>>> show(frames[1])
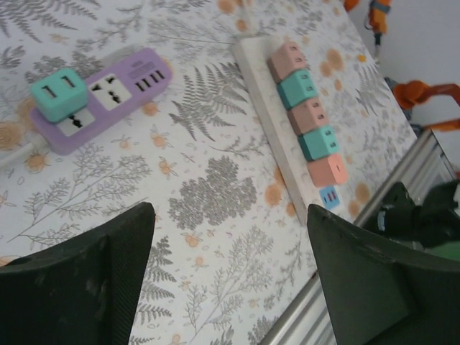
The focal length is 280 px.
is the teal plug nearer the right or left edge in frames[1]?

Left.

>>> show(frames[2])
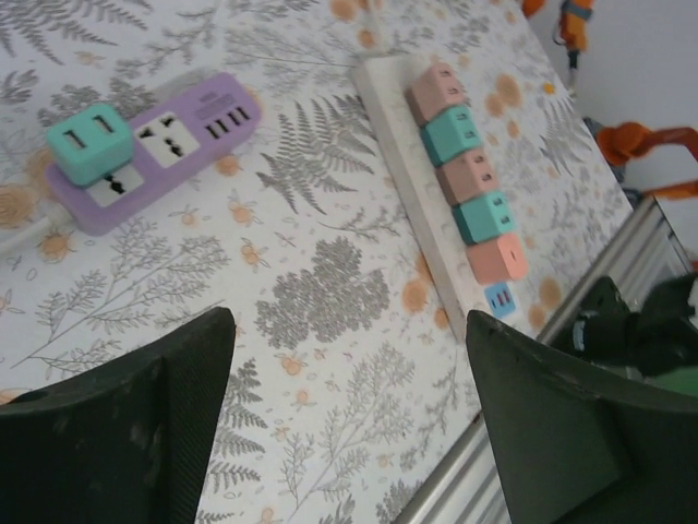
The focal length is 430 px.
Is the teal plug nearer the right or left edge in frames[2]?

Left.

